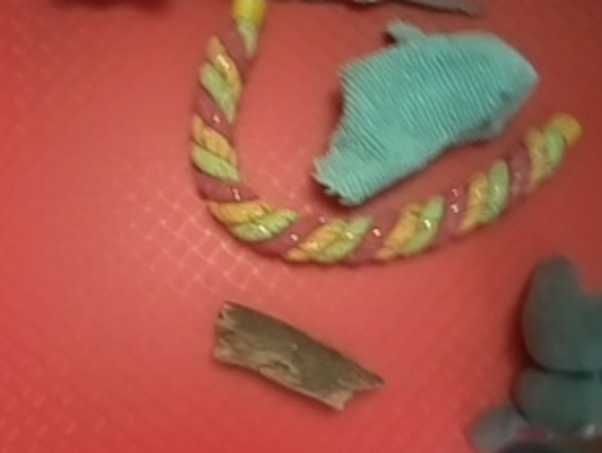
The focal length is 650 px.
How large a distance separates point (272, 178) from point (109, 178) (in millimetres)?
66

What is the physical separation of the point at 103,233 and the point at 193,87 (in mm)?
71

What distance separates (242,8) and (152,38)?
0.041 meters

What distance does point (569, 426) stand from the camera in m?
0.241

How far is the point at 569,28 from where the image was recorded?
0.959 ft

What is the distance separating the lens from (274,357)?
0.800 ft

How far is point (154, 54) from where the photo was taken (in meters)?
0.274

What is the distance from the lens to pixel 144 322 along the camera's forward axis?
0.254m

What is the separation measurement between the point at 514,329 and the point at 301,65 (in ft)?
0.457

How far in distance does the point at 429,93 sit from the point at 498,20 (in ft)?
0.212

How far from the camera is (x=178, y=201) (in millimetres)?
264

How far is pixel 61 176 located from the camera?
26.1cm

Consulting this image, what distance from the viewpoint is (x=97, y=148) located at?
0.265 meters

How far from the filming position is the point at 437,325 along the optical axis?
0.265 meters

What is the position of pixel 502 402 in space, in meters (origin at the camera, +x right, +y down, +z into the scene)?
(0.083, 0.071, 0.264)

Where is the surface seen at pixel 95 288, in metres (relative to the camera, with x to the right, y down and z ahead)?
(-0.082, 0.024, 0.255)

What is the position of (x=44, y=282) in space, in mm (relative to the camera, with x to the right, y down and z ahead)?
(-103, 22, 253)

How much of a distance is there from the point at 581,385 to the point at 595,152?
3.95 inches
